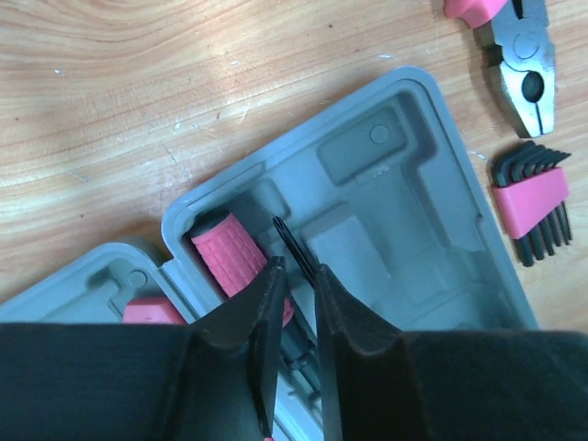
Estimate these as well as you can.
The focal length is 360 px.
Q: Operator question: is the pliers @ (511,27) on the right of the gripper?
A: yes
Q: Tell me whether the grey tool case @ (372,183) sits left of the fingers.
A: no
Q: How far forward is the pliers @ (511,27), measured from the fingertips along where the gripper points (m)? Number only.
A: 0.071
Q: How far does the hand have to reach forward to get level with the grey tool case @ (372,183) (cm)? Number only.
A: 3.2
